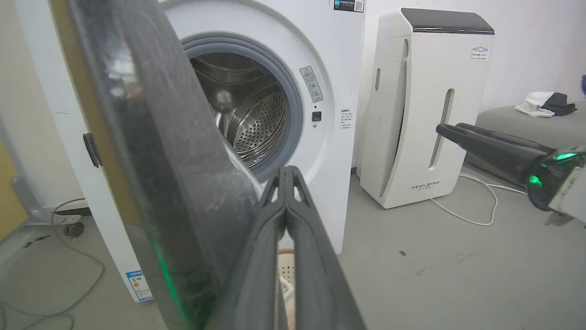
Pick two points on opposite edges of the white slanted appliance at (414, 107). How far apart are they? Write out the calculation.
Physical span: about 42.5 cm
Endpoints: (367, 99), (476, 119)
Apparent span = sqrt((476 - 367)^2 + (119 - 99)^2) = 111 px
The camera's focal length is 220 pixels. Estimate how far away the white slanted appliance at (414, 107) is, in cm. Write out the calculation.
Depth = focal length * physical span / apparent span = 220 * 42.5 / 111 = 84.2 cm
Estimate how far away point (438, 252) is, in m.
0.745
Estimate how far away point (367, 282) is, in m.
0.656
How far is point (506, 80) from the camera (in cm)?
119.7
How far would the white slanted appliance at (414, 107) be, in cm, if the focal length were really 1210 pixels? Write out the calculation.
Depth = focal length * physical span / apparent span = 1210 * 42.5 / 111 = 463.3 cm
